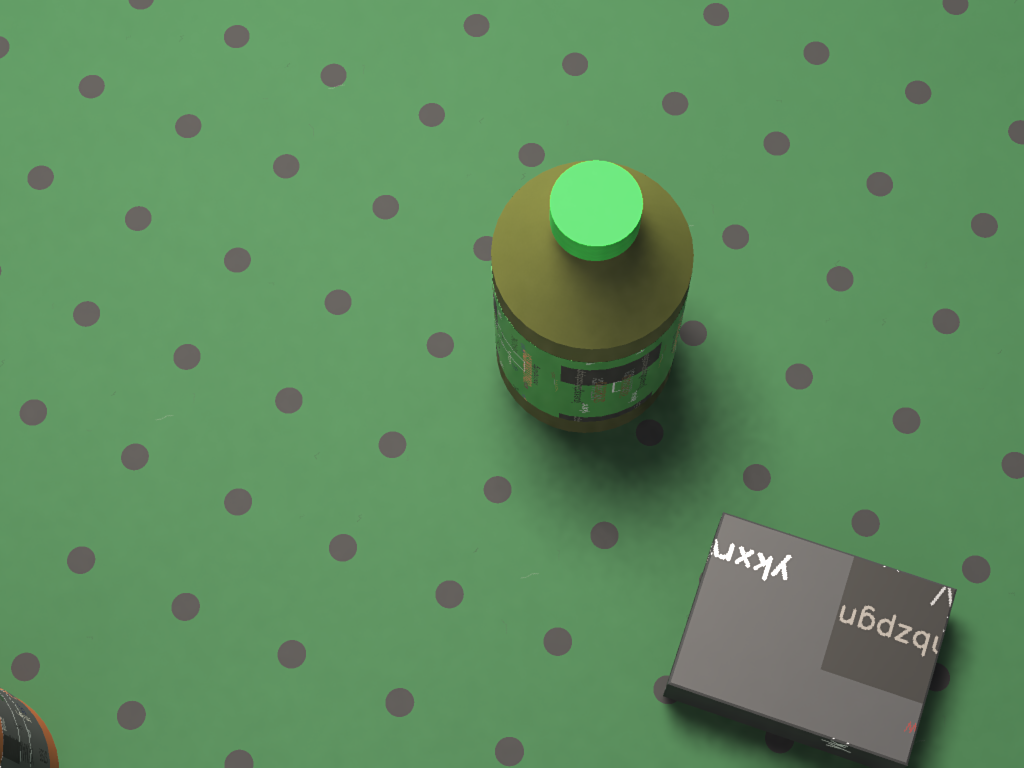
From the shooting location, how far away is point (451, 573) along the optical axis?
739 mm

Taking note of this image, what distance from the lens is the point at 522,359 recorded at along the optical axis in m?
0.701

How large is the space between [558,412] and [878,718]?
162mm

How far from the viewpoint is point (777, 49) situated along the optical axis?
806mm

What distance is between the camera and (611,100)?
799 mm

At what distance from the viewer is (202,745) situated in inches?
28.35

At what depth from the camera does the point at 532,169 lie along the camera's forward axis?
31.10 inches

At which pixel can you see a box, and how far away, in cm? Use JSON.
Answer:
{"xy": [811, 643], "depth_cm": 70.0}

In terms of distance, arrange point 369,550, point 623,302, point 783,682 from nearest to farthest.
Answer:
point 623,302 → point 783,682 → point 369,550

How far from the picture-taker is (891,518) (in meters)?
0.744

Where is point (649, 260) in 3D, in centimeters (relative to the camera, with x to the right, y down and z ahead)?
(4.6, -4.1, 65.1)

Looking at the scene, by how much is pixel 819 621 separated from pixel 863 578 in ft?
0.075

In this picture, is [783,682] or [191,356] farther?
[191,356]

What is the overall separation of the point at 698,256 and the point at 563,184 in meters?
0.158

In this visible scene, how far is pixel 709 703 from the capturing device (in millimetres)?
705

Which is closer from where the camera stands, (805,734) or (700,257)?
(805,734)

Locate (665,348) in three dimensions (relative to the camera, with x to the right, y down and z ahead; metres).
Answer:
(0.055, -0.013, 0.699)
